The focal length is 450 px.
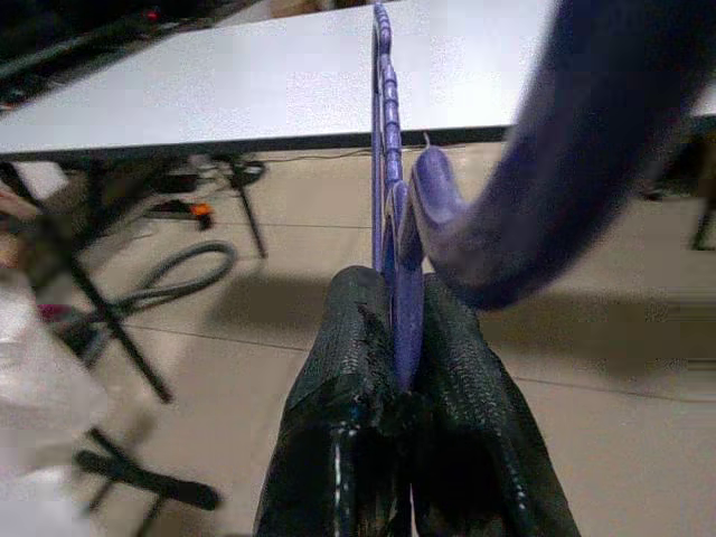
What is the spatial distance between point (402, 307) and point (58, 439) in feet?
3.05

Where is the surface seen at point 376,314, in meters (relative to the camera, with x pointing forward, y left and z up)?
(0.071, -0.003, -0.008)

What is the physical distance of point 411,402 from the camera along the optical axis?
0.06 m

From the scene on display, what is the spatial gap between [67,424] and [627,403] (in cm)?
101.8

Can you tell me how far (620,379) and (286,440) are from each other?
3.358ft

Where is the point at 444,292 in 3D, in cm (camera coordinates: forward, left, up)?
(7.2, -1.4, -0.4)

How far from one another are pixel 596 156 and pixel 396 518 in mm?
52

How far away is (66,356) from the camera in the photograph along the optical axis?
76.9 centimetres

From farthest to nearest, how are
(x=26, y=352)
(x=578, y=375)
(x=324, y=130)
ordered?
1. (x=578, y=375)
2. (x=26, y=352)
3. (x=324, y=130)

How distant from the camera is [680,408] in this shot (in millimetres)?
842

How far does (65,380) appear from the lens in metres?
0.76

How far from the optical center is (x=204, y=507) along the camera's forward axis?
2.847 feet

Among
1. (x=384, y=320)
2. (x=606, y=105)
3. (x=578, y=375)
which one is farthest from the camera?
(x=578, y=375)

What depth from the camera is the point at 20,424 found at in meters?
0.73

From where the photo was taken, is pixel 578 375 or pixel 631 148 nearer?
pixel 631 148

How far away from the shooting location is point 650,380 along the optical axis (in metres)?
0.90

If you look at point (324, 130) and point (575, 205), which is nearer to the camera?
point (575, 205)

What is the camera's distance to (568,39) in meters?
0.05

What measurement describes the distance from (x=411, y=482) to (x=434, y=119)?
399 mm

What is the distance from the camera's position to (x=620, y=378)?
2.976 ft

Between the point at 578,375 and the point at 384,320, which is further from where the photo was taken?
the point at 578,375

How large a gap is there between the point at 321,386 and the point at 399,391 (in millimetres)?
12

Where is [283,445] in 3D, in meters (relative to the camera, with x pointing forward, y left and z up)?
(0.059, 0.009, -0.023)
